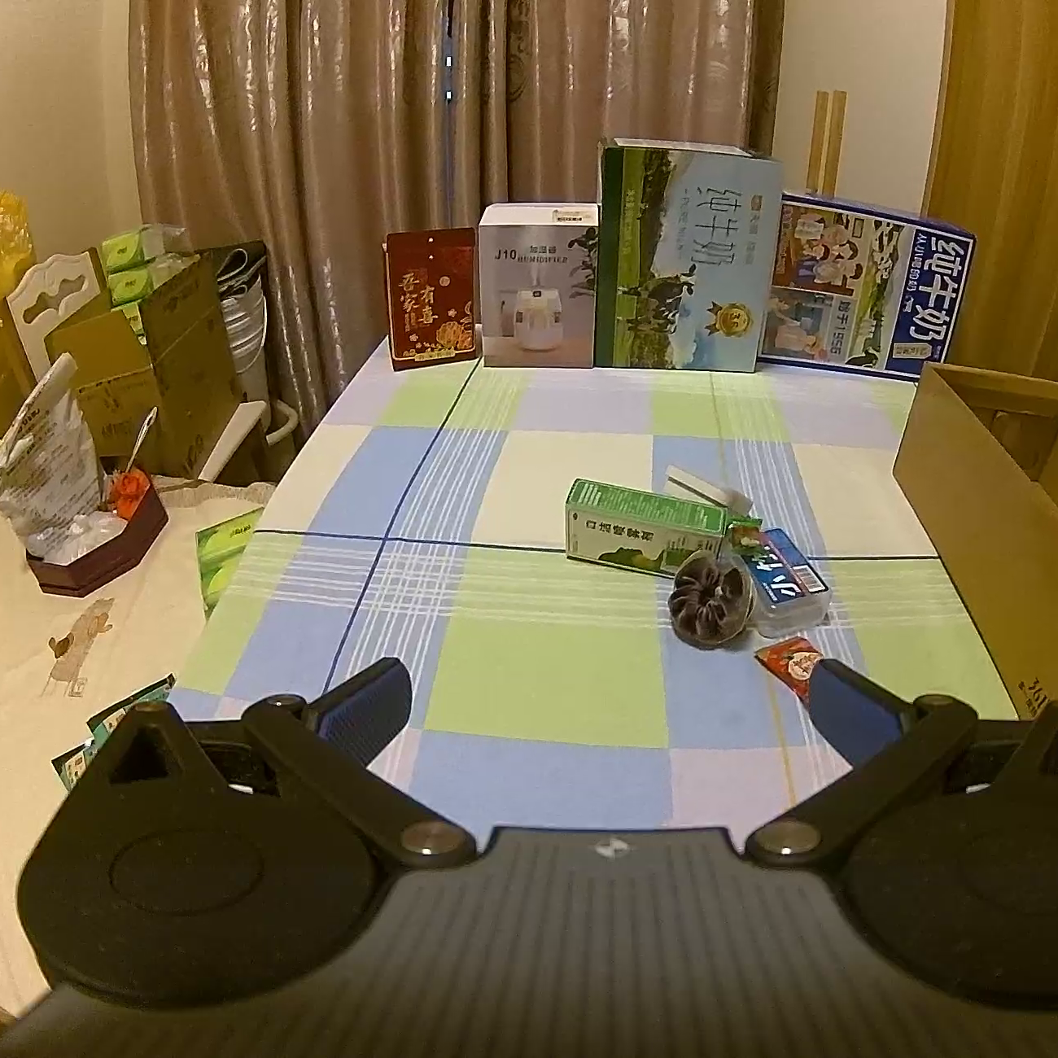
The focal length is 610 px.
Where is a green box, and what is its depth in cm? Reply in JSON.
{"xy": [610, 523], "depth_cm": 43.6}
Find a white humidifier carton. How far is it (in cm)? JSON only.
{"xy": [534, 247], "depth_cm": 62.2}
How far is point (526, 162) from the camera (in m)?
1.348
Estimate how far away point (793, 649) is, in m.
0.392
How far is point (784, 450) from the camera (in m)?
0.601
